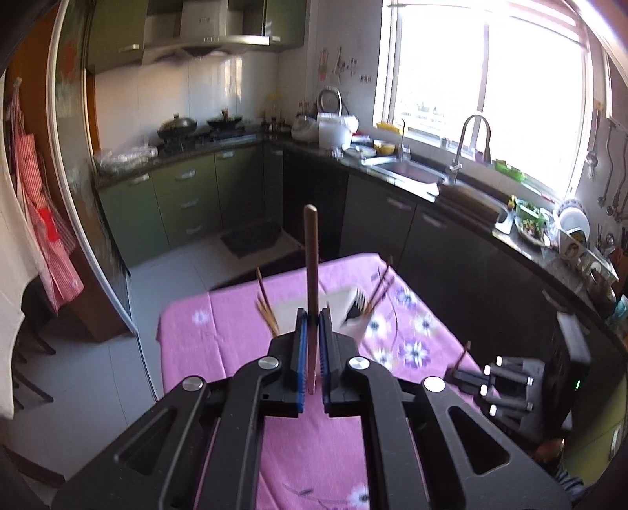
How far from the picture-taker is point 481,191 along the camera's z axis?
1073mm

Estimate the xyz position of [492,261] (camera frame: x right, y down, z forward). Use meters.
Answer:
(0.683, 0.014, 0.725)

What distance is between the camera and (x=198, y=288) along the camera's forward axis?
1.486 metres

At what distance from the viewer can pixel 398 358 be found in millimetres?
423

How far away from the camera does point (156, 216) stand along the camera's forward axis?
1441 millimetres

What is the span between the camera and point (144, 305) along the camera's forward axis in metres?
1.321

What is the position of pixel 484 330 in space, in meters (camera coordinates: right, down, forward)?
(0.761, 0.320, 0.824)

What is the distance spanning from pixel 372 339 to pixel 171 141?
74.49 inches

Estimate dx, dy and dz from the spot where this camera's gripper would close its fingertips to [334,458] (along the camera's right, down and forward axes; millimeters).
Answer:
(35, 275, 143)

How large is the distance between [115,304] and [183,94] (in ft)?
5.520

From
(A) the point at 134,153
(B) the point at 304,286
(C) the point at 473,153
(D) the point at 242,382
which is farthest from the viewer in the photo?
(A) the point at 134,153

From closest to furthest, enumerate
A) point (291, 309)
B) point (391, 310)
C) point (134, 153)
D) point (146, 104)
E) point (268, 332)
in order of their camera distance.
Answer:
1. point (291, 309)
2. point (268, 332)
3. point (391, 310)
4. point (134, 153)
5. point (146, 104)

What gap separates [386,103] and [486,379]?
5.916 ft

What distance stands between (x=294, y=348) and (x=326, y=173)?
4.259 feet

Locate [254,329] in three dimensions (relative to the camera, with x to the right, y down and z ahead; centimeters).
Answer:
(-11.6, 14.7, 46.6)

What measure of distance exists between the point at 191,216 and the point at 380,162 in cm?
136.1

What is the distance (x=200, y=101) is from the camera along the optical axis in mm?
1590

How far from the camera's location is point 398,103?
4.554 ft

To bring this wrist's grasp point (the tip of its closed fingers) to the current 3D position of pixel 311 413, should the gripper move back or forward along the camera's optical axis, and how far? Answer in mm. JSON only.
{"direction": "forward", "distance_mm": 207}

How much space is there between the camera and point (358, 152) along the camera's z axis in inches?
49.59

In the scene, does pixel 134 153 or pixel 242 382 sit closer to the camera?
pixel 242 382

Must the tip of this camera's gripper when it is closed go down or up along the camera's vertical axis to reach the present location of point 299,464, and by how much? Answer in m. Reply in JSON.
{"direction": "down", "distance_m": 0.278}

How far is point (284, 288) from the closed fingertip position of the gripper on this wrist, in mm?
439

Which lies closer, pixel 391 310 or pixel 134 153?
pixel 391 310

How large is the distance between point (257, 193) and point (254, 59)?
4.449 ft

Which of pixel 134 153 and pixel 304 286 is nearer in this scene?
pixel 304 286

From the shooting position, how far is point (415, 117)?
1348 millimetres
